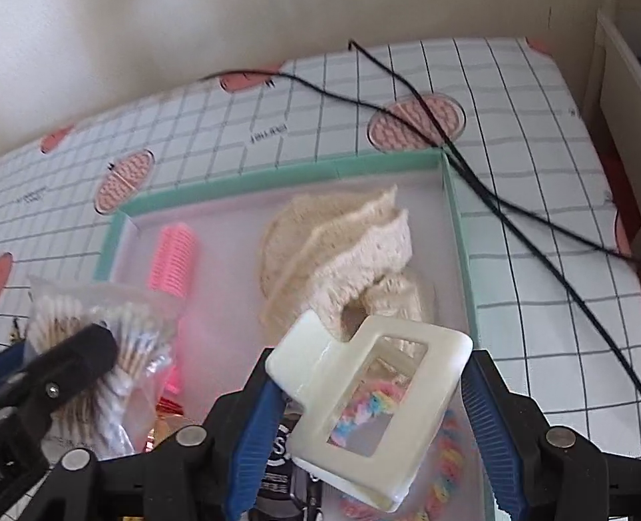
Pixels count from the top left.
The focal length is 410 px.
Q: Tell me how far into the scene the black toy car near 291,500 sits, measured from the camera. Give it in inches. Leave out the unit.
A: 6.1
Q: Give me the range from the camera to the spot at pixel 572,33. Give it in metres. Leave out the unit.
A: 0.325
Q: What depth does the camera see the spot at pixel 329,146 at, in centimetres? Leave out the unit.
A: 28.5
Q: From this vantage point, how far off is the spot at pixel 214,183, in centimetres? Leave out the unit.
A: 25.3
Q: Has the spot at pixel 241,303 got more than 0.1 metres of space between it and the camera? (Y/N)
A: Y
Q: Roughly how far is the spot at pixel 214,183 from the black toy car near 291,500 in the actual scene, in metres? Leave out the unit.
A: 0.187
